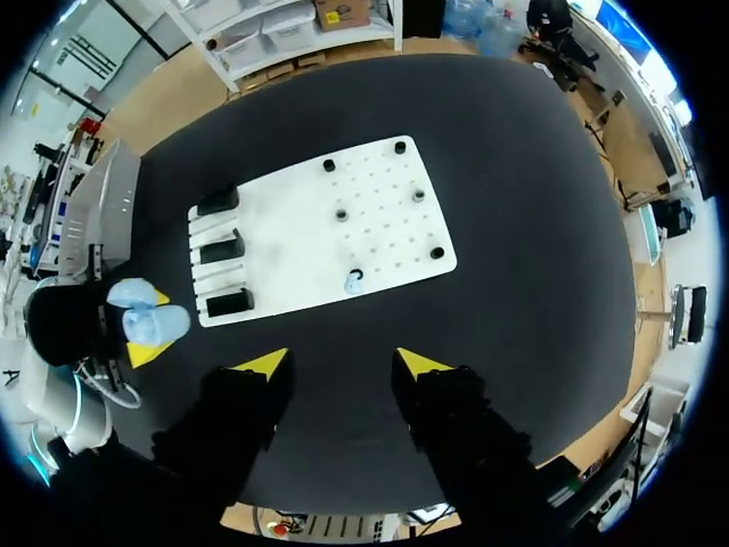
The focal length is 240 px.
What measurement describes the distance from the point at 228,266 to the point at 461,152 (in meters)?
0.298

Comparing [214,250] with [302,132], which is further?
[302,132]

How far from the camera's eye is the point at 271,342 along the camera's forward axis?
0.241 meters

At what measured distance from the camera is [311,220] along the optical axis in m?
0.243

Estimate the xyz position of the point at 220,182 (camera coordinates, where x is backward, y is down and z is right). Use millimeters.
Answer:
(-272, -110, -172)

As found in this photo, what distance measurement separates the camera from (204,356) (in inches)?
9.84

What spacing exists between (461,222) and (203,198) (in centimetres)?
28.9

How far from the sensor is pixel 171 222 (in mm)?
279

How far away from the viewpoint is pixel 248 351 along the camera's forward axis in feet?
0.798

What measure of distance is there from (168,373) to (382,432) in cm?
31.0

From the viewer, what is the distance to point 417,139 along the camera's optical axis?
243 mm

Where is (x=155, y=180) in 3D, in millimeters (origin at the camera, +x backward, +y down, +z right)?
(-296, -148, -337)

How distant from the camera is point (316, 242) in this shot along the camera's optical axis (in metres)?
0.240

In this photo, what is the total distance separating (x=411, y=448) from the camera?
0.211m

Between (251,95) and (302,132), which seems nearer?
(302,132)

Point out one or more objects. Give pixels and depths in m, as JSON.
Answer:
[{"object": "case", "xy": [148, 320], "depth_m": 0.097}, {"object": "earbud", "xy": [353, 279], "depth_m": 0.219}]

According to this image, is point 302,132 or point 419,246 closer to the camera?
point 419,246

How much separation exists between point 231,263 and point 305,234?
0.093 metres
